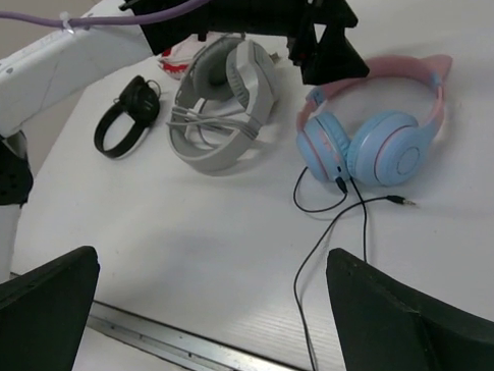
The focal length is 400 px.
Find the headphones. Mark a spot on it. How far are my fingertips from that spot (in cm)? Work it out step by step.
Where the fingertips would meet: at (210, 255), depth ≈ 14.9 cm
Headphones: at (385, 153), depth ≈ 41.9 cm
Ahead = object depth − fingertip depth = 41.9 − 14.9 = 27.0 cm
Right of the fingertips ≈ 17.4 cm
Down from the fingertips ≈ -7.2 cm
Straight-line distance = √(ahead² + right² + down²) = √(27.0² + 17.4² + (-7.2)²) = 32.9 cm
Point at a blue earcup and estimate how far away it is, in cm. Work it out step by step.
Location: (322, 143)
Opposite edges: (311, 120), (341, 177)
Apparent size = √((341 − 311)² + (177 − 120)²) = 64 px
Real size ≈ 7.9 cm
Depth = focal length × real size / apparent size = 400 × 7.9 / 64 = 49.4 cm
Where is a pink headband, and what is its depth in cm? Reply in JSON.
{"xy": [431, 69], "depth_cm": 48.6}
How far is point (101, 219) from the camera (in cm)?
72.9
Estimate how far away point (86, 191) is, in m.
0.799
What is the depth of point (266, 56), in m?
0.609
